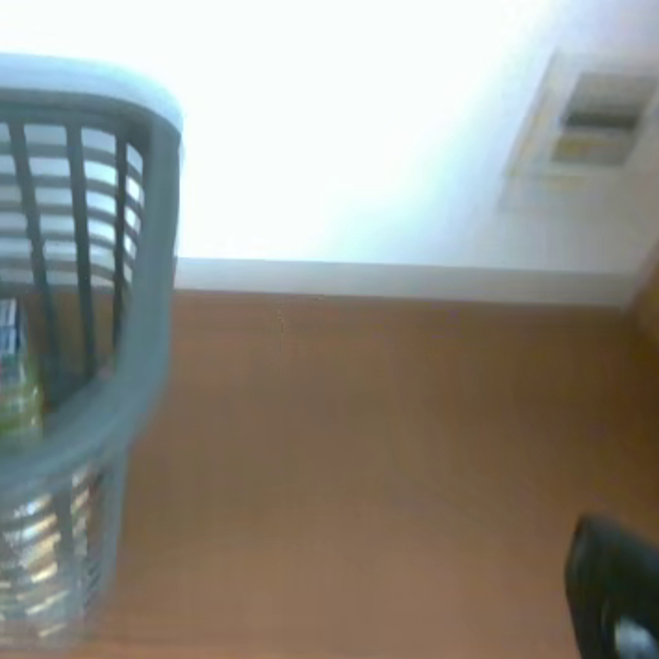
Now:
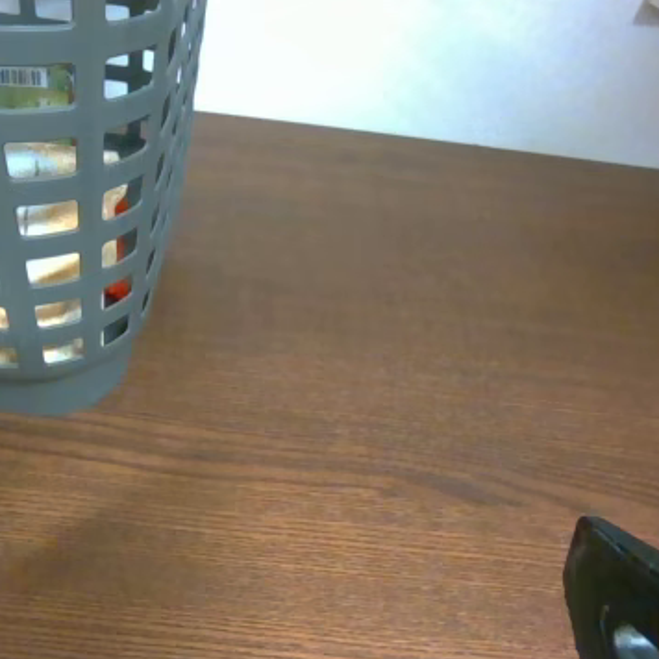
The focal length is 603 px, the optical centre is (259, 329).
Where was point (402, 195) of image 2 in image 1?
[310, 369]
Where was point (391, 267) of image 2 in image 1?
[296, 459]
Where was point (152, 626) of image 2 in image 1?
out of view
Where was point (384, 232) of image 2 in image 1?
[292, 417]
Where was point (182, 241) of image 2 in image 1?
[131, 453]
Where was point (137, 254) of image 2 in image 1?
[97, 568]
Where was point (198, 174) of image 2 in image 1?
hidden
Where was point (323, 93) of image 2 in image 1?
[243, 265]
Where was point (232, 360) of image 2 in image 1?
[173, 579]
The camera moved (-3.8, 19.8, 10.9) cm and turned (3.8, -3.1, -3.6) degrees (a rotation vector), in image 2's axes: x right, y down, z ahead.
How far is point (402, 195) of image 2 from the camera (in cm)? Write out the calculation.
Same point in image 1: (310, 369)
Lens distortion: small
Corrected for the turn = (310, 369) rotated by (-3.8, 3.1, 3.6) degrees = (340, 414)
Parallax in y = 414 - 195 = 219 px
Pixels from centre = 414 - 329 = 85 px
Depth = (focal length * move down - pixels from centre * move ahead) / parallax = (603 * 19.8 - 85 * 10.9) / 219 = (11939.4 - 926.5) / 219 = 11012.9 / 219 = 50.3 cm
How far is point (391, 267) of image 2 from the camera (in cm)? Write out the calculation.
Same point in image 1: (296, 459)
Lens distortion: small
Corrected for the turn = (296, 459) rotated by (-3.8, 3.1, 3.6) degrees = (320, 505)
Parallax in y = 505 - 267 = 238 px
Pixels from centre = 505 - 329 = 176 px
Depth = (focal length * move down - pixels from centre * move ahead) / parallax = (603 * 19.8 - 176 * 10.9) / 238 = (11939.4 - 1918.4) / 238 = 10021 / 238 = 42.1 cm
